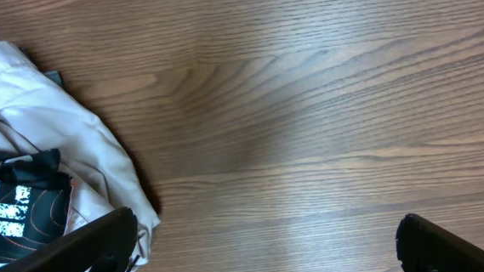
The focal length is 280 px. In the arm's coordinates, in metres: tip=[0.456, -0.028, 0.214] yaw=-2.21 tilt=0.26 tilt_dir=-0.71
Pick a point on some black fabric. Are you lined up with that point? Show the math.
Black fabric: at (32, 172)
Where the gripper would land: (264, 117)
Gap right in the image ≈ -0.188 m
Gap up in the image ≈ -0.032 m
Image right, in the arm's axes = (cos(yaw), sin(yaw)) = (cos(-2.21), sin(-2.21)) = (-0.597, -0.803)
Image up, in the arm's axes = (-sin(yaw), cos(yaw)) = (0.803, -0.597)
Move = gap right × image right + gap up × image up = -0.188 × (-0.597, -0.803) + (-0.032) × (0.803, -0.597) = (0.087, 0.170) m
Goal = tip + move = (0.456, -0.028) + (0.087, 0.170) = (0.543, 0.142) m
Distance to move = √(0.087² + 0.170²) = 0.191 m
Lined up (within 0.02 m)? 0.191 ≥ 0.02, so no
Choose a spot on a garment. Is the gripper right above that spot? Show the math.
Garment: at (43, 121)
Where the gripper would land: (264, 117)
Gap right in the image ≈ -0.211 m
Gap up in the image ≈ 0.002 m
Image right, in the arm's axes = (cos(yaw), sin(yaw)) = (cos(-2.21), sin(-2.21)) = (-0.597, -0.803)
Image up, in the arm's axes = (-sin(yaw), cos(yaw)) = (0.803, -0.597)
Move = gap right × image right + gap up × image up = -0.211 × (-0.597, -0.803) + 0.002 × (0.803, -0.597) = (0.128, 0.168) m
Goal = tip + move = (0.456, -0.028) + (0.128, 0.168) = (0.584, 0.140) m
Distance to move = √(0.128² + 0.168²) = 0.211 m
Lined up (within 0.02 m)? 0.211 ≥ 0.02, so no
